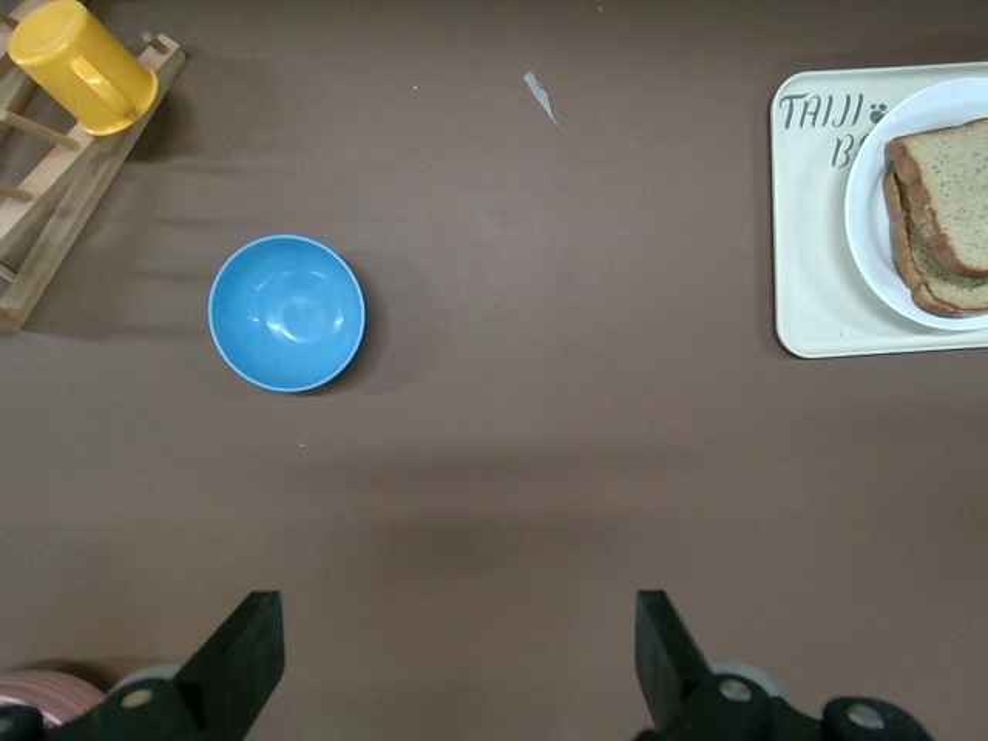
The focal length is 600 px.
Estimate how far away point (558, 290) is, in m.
0.565
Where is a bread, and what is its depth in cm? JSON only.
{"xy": [942, 162], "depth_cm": 51.3}
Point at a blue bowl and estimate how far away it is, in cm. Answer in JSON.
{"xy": [286, 301], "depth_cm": 54.8}
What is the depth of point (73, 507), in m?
0.572
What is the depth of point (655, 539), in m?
0.583
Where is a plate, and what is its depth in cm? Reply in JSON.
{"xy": [948, 104], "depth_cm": 55.7}
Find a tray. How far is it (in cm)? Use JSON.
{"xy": [825, 111], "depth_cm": 55.7}
